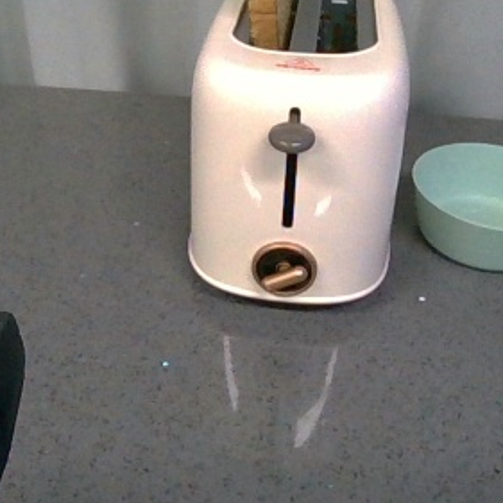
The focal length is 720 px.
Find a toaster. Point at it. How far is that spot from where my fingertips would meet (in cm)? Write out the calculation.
Where the fingertips would meet: pixel (300, 343), depth ≈ 10.2 cm
Toaster: pixel (299, 124), depth ≈ 37.4 cm
Forward = object depth - fingertip depth = 37.4 - 10.2 = 27.2 cm
Right of the fingertips ≈ 2.4 cm
Down from the fingertips ≈ -5.7 cm
Total distance = √(forward² + right² + down²) = √(27.2² + 2.4² + (-5.7)²) = 27.9 cm
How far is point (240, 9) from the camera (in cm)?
46.0
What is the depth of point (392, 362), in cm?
42.5
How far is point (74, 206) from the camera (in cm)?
56.4
